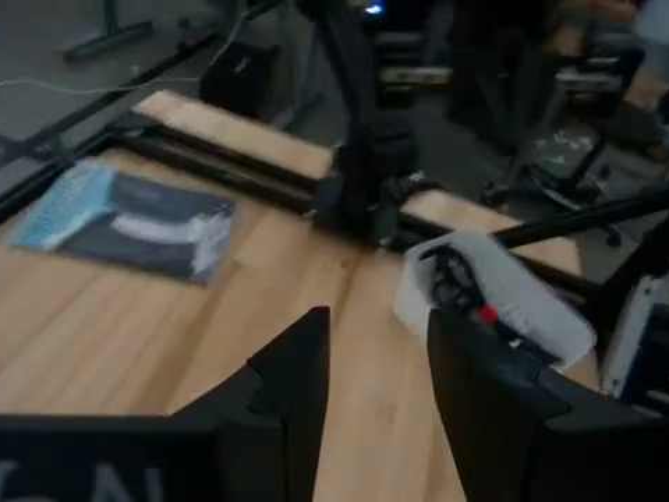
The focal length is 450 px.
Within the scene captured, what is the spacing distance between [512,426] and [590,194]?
2.912 m

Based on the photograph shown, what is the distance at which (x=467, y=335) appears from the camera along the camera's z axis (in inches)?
3.47

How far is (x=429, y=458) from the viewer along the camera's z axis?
17.01 inches

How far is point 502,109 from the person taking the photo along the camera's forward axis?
1.007ft

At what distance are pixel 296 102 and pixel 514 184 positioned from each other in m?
1.280

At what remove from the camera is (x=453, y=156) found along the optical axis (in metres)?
2.625

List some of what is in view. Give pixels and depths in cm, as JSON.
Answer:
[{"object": "flat dark packet", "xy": [130, 222], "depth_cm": 55.2}]

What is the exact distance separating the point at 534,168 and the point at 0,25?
3.098 meters

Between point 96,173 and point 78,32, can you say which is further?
point 78,32

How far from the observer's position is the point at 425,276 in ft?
1.682

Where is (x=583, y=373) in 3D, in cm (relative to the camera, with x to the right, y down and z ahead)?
(31.3, 15.3, 55.5)

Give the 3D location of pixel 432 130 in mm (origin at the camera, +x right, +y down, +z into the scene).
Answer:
(618, -757, 2824)

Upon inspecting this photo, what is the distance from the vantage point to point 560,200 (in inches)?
96.67

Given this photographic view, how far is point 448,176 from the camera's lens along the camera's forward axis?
245.8cm

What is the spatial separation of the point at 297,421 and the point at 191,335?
43.2cm

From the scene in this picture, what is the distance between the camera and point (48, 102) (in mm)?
2134

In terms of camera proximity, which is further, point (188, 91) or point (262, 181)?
point (188, 91)

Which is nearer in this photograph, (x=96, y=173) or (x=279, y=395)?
(x=279, y=395)
